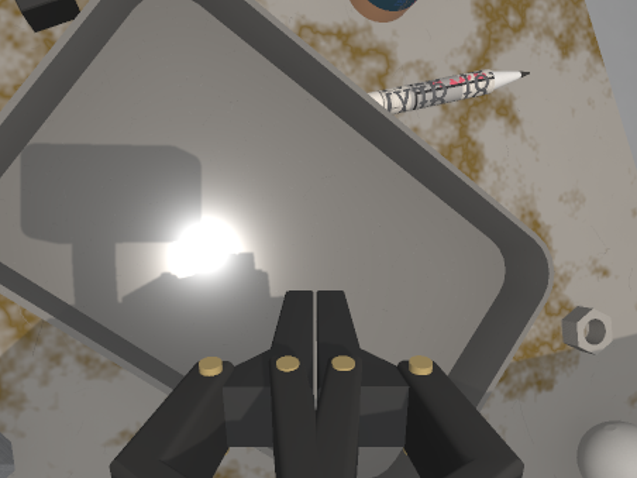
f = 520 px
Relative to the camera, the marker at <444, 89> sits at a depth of 11.7 inches.
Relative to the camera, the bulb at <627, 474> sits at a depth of 11.5 inches.
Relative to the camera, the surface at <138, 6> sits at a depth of 10.5 inches.
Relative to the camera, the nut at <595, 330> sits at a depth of 13.1 inches.
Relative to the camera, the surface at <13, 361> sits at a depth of 9.9 inches.
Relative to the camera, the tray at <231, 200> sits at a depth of 10.9 inches.
